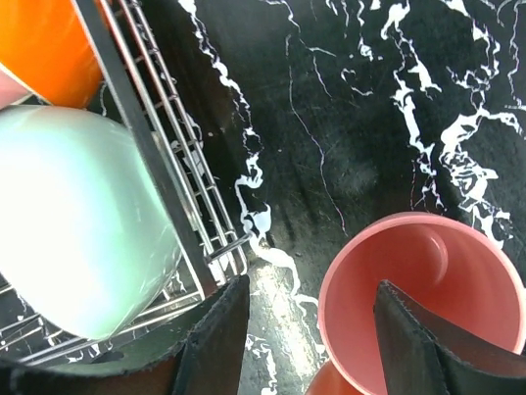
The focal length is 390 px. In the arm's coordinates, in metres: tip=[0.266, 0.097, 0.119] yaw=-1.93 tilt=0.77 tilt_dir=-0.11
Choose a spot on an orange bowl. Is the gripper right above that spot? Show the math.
Orange bowl: pixel (42, 46)
Going straight down, the gripper lands at: (349, 247)
Offset right in the image ≈ -0.118 m
Offset up in the image ≈ 0.101 m
Image right, in the arm's axes = (cos(yaw), sin(yaw)) = (cos(-1.93), sin(-1.93)) = (-0.352, -0.936)
Image up, in the arm's axes = (-sin(yaw), cos(yaw)) = (0.936, -0.352)
Move = offset right × image right + offset up × image up = -0.118 × (-0.352, -0.936) + 0.101 × (0.936, -0.352) = (0.136, 0.075) m
Goal = tip + move = (0.266, 0.097) + (0.136, 0.075) = (0.402, 0.172) m
Length of the move = √(0.136² + 0.075²) = 0.155 m
Lined up (within 0.02 m)? 0.155 ≥ 0.02, so no
